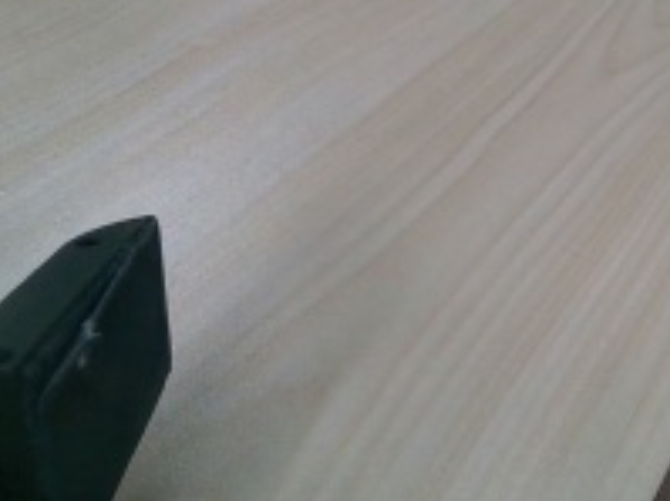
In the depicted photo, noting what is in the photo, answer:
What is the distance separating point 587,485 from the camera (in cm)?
15.7

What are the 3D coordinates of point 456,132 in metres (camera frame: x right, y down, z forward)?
(0.032, -0.031, 0.190)

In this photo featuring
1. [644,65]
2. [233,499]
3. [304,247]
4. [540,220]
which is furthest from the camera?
[644,65]

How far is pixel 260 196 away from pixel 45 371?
9.7cm

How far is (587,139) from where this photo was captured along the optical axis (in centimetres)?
20.6

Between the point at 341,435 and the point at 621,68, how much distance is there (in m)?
0.15

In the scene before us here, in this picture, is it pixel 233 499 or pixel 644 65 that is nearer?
pixel 233 499

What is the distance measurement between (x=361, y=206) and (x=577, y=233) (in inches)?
2.38

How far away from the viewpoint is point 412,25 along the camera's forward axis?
0.20 meters

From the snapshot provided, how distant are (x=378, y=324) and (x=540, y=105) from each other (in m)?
0.09

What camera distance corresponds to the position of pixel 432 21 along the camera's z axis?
20.6cm

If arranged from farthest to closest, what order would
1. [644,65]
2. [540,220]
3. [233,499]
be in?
1. [644,65]
2. [540,220]
3. [233,499]

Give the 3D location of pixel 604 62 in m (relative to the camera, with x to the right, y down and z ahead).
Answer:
(0.085, -0.060, 0.225)

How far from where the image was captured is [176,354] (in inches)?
5.56

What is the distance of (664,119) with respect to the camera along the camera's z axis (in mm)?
223

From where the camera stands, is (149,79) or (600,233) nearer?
(149,79)

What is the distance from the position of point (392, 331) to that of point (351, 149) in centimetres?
4.6

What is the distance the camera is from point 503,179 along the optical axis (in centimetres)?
18.8

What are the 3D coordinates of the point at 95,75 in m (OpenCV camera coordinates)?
(-0.053, -0.039, 0.161)

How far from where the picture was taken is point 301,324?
152 mm

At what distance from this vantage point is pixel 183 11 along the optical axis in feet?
0.58

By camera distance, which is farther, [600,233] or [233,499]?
[600,233]
